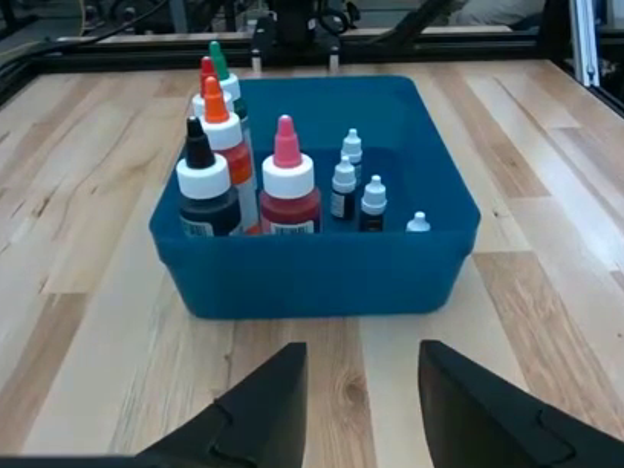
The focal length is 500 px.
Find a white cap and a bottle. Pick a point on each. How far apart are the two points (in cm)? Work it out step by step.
White cap: pixel (204, 182), depth ≈ 26.3 cm
Bottle: pixel (292, 196), depth ≈ 26.4 cm
Offset across the image ≈ 4.8 cm
Depth offset = 26.4 - 26.3 = 0.1 cm
Total distance = √(offset across the image² + depth offset²) = √(4.8² + 0.1²) = 4.8 cm
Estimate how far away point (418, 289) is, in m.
0.301
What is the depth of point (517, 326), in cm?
30.7
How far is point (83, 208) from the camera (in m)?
0.420
